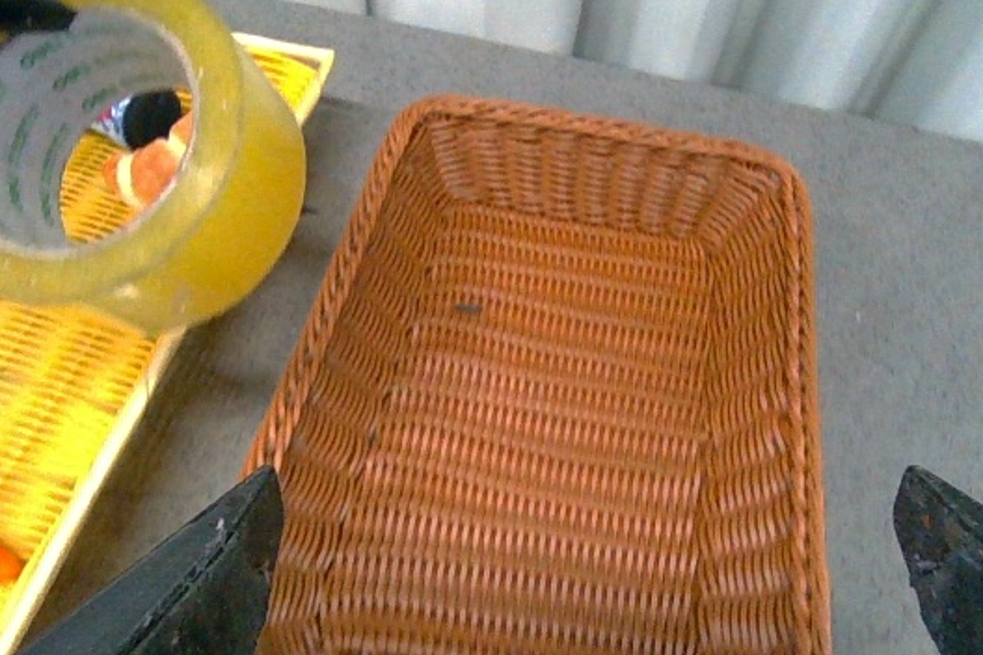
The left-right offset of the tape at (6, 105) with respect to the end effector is 17.1 centimeters to the left.
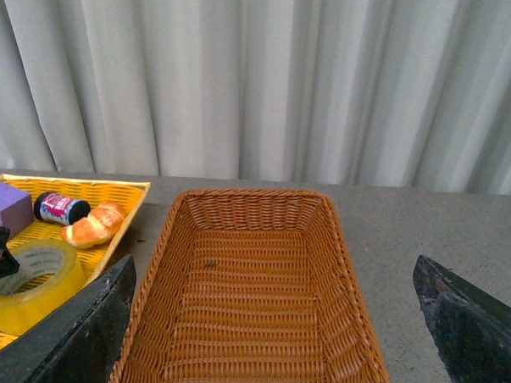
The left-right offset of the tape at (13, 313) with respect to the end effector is 25.5 centimeters to the left.
